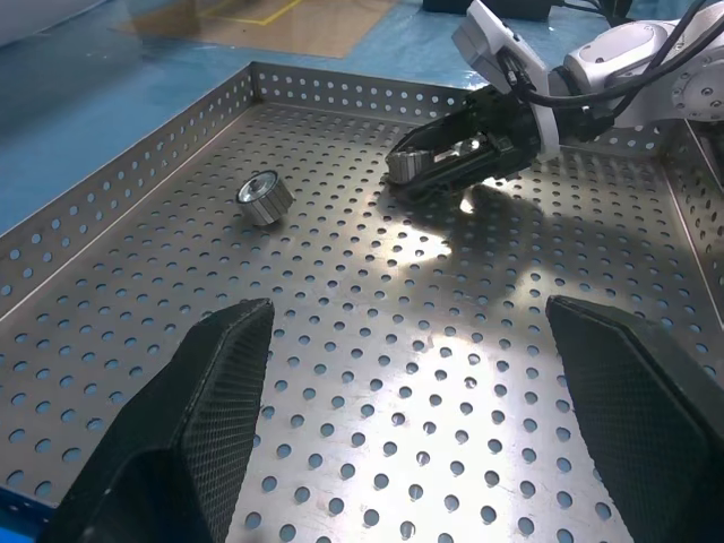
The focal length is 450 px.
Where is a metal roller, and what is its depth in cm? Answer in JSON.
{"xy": [265, 198], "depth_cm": 29.0}
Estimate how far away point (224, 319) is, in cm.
8.4
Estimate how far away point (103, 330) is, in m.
0.244
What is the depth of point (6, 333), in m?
0.241
